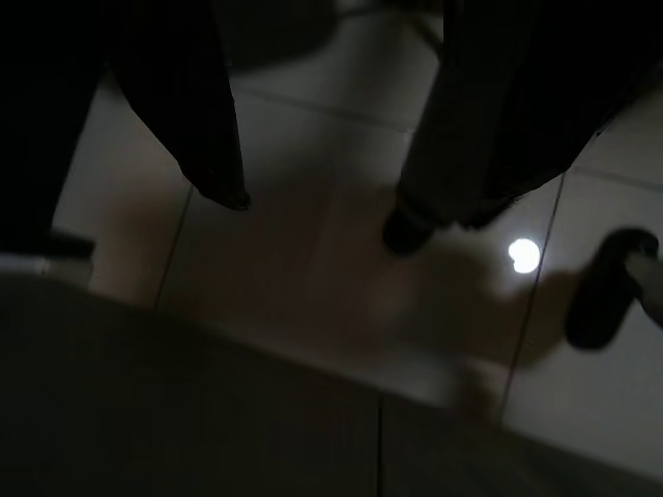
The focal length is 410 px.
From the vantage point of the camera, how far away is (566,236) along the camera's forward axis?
58.5 cm

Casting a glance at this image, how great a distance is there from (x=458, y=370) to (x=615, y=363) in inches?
8.47

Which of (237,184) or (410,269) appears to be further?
(410,269)

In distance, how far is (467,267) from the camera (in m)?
0.595

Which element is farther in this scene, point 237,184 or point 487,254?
point 487,254

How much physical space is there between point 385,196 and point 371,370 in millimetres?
258

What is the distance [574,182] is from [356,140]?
1.056ft

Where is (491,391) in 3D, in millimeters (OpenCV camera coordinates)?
(228, 193, 584)

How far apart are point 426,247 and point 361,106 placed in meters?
0.239

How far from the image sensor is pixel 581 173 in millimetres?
588

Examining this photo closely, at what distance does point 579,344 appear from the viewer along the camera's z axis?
571mm

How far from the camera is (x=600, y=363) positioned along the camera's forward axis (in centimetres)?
57.0

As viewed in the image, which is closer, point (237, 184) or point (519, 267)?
point (237, 184)

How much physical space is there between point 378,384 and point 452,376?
10.6 centimetres

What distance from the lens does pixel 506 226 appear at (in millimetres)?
595

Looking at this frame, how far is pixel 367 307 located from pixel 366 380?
0.349ft

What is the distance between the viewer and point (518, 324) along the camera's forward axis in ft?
1.915

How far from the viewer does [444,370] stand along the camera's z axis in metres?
0.592

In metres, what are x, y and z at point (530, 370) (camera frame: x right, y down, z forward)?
(0.284, 0.162, 0.582)

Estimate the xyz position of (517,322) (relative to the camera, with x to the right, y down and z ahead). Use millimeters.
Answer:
(265, 94, 584)

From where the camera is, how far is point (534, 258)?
587 millimetres
